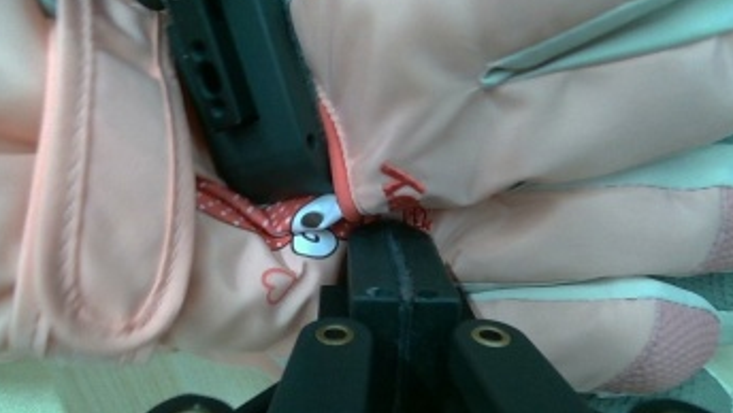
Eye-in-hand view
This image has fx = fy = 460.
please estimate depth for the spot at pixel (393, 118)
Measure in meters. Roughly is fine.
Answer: About 0.08 meters.
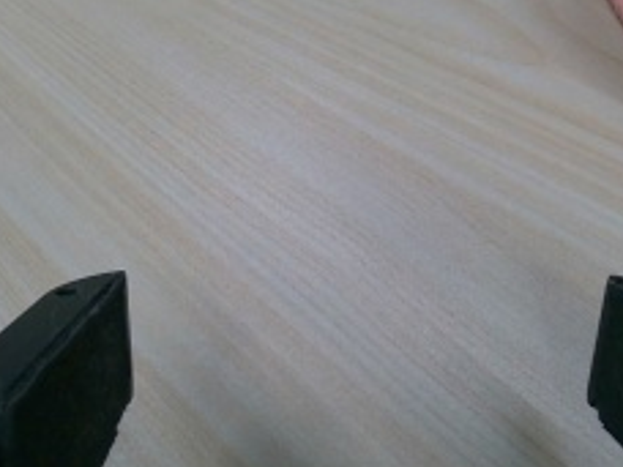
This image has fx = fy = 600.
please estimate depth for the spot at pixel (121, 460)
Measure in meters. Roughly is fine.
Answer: About 0.12 meters.
